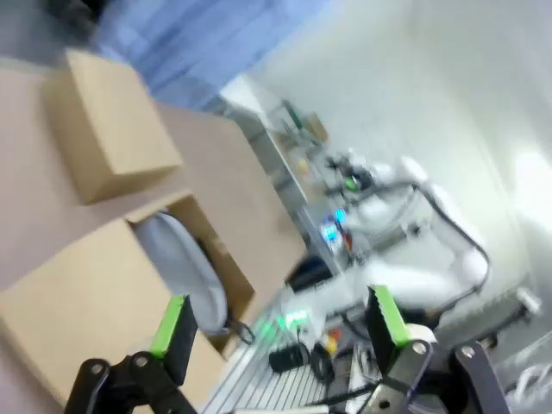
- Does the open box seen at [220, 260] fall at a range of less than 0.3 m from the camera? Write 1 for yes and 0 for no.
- 0
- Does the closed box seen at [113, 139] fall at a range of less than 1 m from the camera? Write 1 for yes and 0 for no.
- 1
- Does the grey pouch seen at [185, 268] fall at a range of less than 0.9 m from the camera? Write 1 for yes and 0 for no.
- 1
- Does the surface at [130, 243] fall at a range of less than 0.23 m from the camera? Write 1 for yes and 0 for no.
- 0
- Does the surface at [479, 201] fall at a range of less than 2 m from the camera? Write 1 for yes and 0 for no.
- 0
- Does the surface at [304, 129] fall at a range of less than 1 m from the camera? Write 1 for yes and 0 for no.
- 0
